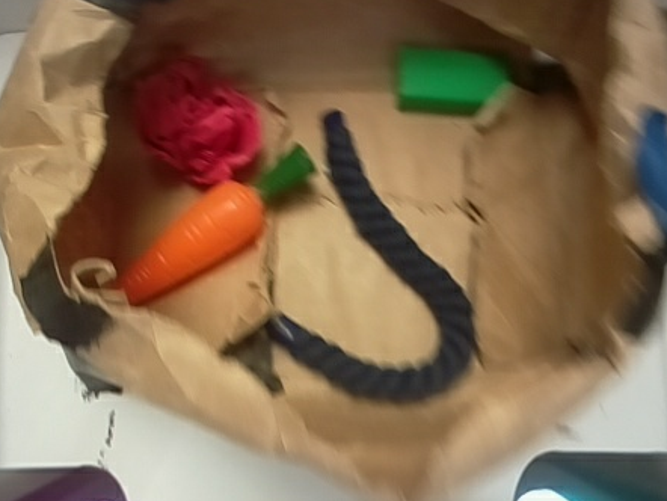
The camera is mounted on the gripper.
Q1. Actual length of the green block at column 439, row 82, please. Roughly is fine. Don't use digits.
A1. Six centimetres.

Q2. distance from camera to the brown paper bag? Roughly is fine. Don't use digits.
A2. Twenty-six centimetres.

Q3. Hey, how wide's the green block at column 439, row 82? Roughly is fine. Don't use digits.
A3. Three centimetres.

